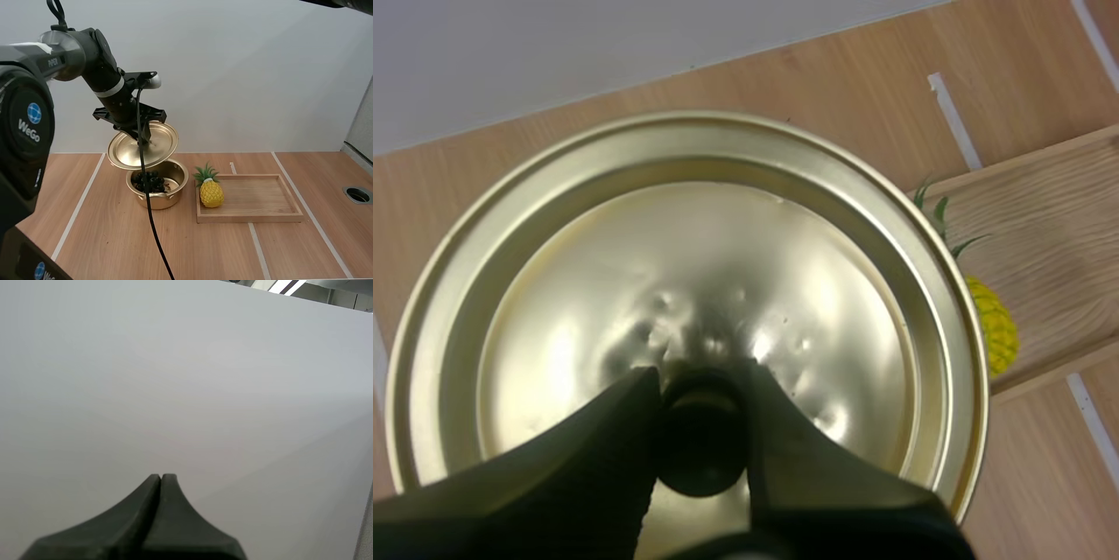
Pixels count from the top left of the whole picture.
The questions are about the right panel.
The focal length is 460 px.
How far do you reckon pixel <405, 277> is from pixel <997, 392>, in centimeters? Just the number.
40.4
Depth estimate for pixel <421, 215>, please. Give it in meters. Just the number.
0.301
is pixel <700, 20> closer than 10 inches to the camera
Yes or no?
No
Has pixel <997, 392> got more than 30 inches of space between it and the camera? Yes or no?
No
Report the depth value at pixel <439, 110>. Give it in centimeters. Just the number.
30.8
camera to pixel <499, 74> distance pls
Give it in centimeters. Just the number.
32.2
